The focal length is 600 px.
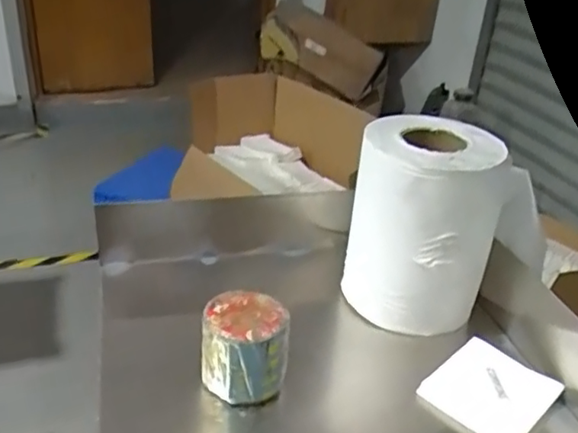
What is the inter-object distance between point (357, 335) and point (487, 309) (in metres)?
0.173

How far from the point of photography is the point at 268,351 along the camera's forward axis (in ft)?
1.938

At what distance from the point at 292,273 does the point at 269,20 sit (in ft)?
5.850

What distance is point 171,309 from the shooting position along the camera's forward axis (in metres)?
0.906

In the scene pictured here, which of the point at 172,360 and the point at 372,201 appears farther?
the point at 172,360

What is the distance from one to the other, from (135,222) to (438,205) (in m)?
0.395

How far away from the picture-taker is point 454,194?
649 millimetres

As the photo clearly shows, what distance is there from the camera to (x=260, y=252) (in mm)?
884

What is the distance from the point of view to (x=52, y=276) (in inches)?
94.31

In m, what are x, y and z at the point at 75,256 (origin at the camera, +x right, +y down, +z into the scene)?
(-0.856, 0.160, 2.391)

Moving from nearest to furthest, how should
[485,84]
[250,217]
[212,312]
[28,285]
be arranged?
[212,312], [250,217], [28,285], [485,84]

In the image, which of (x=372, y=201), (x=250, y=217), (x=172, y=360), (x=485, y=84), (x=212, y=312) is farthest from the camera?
(x=485, y=84)

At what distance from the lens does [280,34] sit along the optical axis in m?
2.612

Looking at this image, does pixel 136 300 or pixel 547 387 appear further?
pixel 136 300

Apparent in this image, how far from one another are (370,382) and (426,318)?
119 mm

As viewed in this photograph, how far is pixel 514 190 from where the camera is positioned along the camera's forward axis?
2.320ft

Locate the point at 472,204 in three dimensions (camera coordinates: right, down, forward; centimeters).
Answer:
(20.3, -1.3, 66.0)

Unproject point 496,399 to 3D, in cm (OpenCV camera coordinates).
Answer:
(22.6, 20.0, 65.4)

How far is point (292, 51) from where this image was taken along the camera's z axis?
2728 mm

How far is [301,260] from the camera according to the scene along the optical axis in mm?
930

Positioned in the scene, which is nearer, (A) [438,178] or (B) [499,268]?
(A) [438,178]

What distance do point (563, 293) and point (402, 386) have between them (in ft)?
2.066

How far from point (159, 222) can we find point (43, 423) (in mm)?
1215
